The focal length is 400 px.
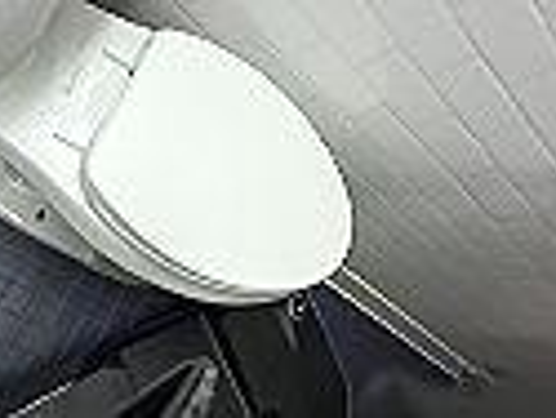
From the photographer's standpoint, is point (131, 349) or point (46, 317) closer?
point (131, 349)

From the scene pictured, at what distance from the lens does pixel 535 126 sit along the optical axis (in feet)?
2.09

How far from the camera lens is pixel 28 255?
0.80 m

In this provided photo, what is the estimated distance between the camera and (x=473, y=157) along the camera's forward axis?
0.73 meters

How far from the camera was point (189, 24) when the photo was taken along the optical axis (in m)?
0.67

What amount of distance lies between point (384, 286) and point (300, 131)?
760mm

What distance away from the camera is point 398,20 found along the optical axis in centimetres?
56.2

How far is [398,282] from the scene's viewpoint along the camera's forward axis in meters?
1.22

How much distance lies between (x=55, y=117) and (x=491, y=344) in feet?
4.82

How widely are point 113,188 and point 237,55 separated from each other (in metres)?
0.37

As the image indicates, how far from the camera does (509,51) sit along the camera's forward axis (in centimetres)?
55.4

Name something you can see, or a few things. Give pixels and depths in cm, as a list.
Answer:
- lid [224,166]: 56.5 cm

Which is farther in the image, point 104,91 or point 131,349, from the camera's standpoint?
point 131,349

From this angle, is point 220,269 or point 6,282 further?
point 6,282

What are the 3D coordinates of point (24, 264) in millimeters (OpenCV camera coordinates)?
(-525, 115, 793)

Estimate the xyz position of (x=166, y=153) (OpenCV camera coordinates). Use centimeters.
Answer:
(-14.4, -7.2, 50.9)

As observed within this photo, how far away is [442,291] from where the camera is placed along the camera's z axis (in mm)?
1172

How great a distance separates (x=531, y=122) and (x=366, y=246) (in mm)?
543
